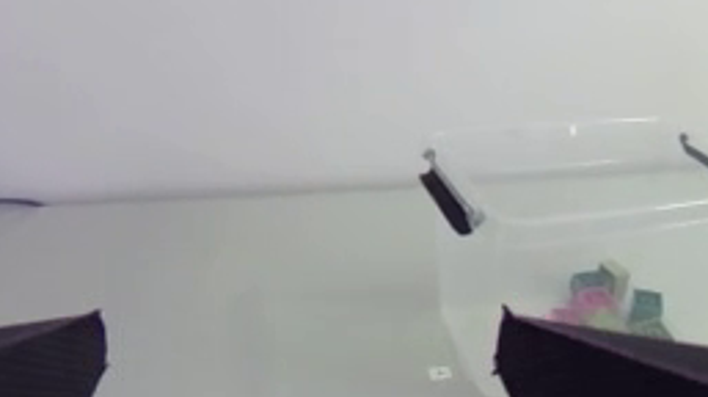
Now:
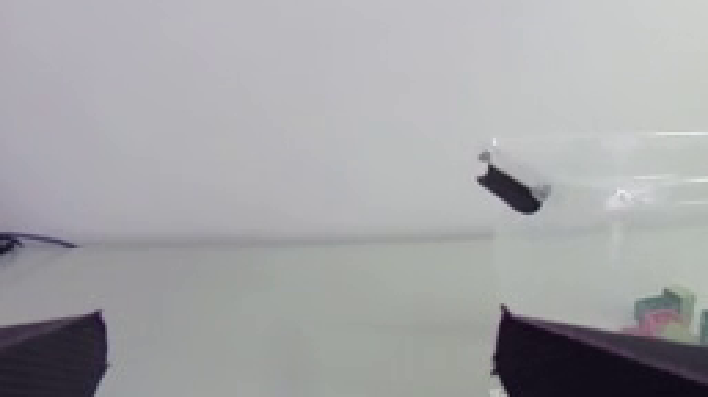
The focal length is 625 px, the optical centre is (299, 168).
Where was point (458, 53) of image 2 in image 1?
[410, 12]
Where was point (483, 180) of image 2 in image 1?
[425, 179]
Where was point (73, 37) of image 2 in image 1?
[25, 5]
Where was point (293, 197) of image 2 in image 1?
[248, 152]
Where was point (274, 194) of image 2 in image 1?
[230, 149]
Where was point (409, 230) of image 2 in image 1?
[360, 180]
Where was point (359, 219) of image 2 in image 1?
[312, 170]
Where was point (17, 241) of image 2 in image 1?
out of view
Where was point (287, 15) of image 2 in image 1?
out of view
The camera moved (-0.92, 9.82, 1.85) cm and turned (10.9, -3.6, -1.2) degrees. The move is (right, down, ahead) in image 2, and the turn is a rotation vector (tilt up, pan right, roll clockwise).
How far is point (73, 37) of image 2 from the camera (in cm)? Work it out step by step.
In image 1: (25, 5)
Lens distortion: too large to triangulate
Depth ≈ 76.5 cm
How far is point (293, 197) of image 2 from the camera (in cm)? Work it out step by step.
In image 1: (248, 152)
Lens distortion: small
Without the rotation = (248, 152) rotated by (-10.9, 3.6, 1.2) degrees = (286, 271)
Shift in y = 271 − 197 = 74 px
Pixels from centre = 271 − 168 = 103 px
Depth = (focal length × move down − pixels from centre × move ahead) ÷ shift = (625 × 9.82 − 103 × 1.85) ÷ 74 = (6137.5 − 190.55) ÷ 74 = 5946.95 ÷ 74 = 80.4 cm
